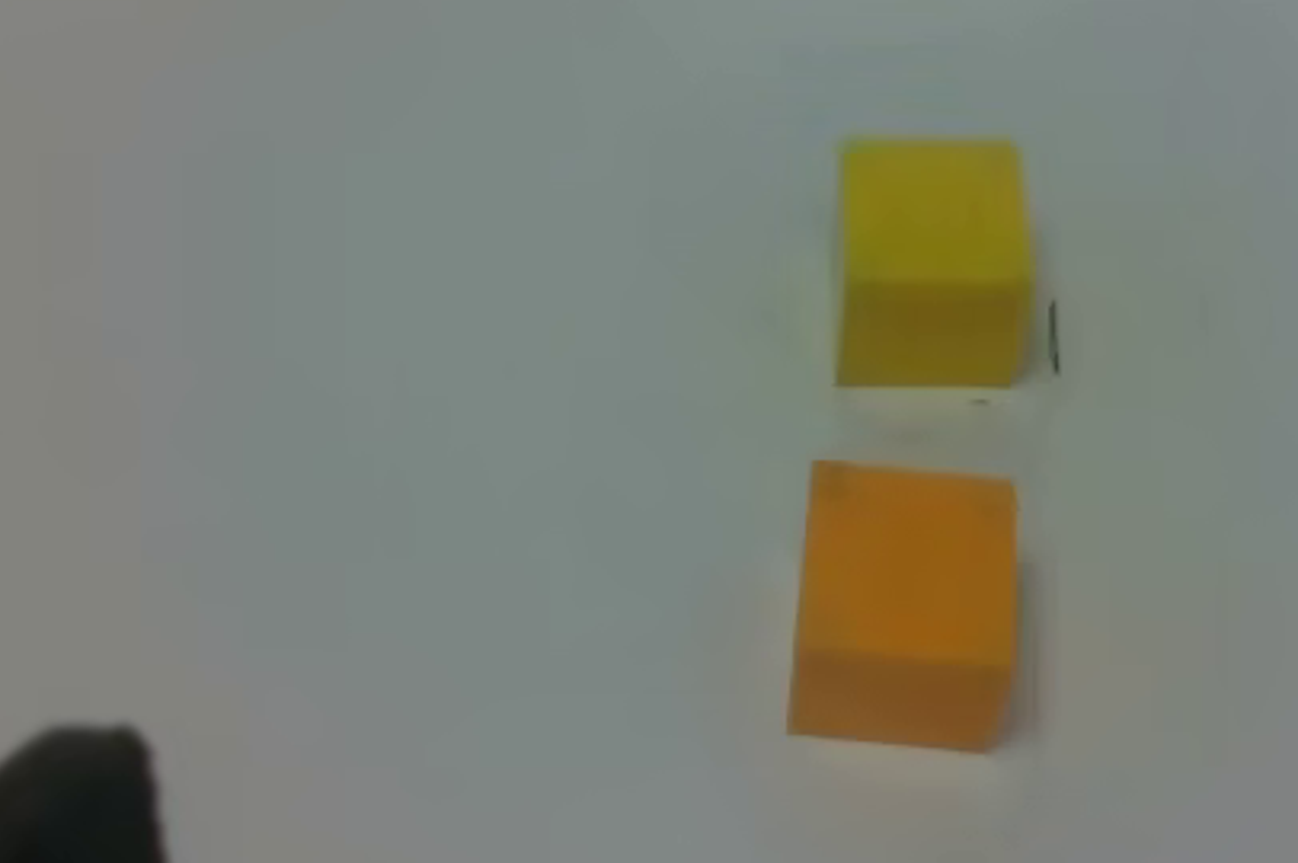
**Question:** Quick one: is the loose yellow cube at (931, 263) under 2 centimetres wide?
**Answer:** No

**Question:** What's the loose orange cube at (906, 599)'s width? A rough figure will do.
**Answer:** Around 4 centimetres

